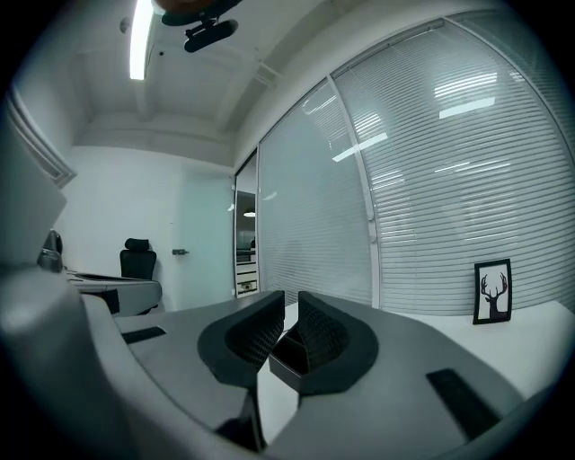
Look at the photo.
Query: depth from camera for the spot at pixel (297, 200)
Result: 101.6 cm
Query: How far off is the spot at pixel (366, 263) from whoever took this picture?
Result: 61.9 cm
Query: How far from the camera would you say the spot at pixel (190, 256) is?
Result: 176.9 cm
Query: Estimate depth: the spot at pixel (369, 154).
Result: 61.0 cm
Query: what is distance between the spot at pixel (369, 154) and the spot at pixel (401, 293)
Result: 70.7 cm
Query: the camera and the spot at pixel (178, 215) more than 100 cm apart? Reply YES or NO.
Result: YES
